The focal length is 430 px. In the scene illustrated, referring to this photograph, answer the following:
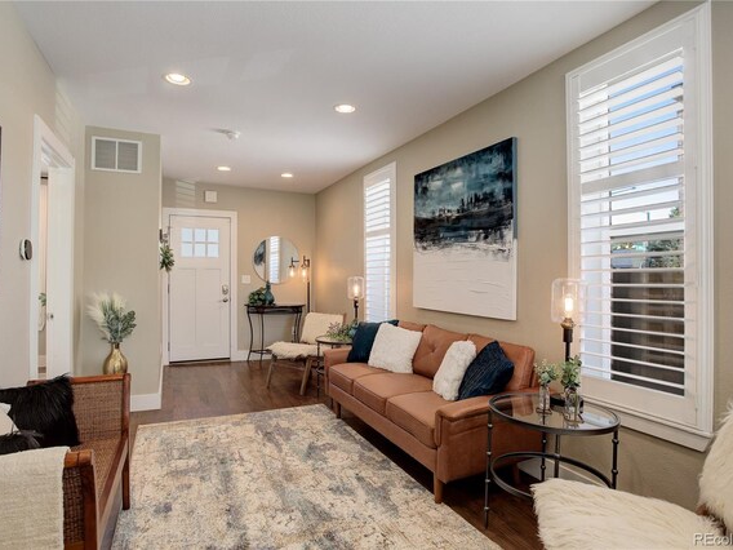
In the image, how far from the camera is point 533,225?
9.23 ft

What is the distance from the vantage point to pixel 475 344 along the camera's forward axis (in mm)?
3106

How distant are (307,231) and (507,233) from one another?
437cm

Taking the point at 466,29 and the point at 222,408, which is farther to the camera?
the point at 222,408

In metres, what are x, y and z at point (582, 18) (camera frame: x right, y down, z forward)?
(1.12, -1.33, 2.22)

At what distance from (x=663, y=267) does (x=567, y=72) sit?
131cm

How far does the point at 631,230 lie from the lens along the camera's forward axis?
2211mm

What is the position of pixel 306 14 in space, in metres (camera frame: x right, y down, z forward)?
(-0.31, -1.33, 2.18)

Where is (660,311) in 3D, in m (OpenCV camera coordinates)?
(1.43, 0.18, 2.08)

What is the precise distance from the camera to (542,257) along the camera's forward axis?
2.75 meters

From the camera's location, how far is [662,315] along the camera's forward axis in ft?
6.79

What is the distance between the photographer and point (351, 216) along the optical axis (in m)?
5.56

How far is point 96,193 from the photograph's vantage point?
3874 mm

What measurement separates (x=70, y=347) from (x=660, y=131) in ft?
13.6

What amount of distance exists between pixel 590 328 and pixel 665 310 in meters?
0.44

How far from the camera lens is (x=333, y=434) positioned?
3.43m

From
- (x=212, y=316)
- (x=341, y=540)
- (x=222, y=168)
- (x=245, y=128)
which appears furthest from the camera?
(x=212, y=316)

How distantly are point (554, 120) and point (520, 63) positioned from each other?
41 cm

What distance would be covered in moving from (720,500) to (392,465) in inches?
73.5

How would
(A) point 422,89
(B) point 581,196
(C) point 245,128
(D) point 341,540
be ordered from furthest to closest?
(C) point 245,128, (A) point 422,89, (B) point 581,196, (D) point 341,540

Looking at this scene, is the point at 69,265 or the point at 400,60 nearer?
the point at 400,60

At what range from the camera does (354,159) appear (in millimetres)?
4878

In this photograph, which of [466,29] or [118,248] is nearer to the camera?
[466,29]
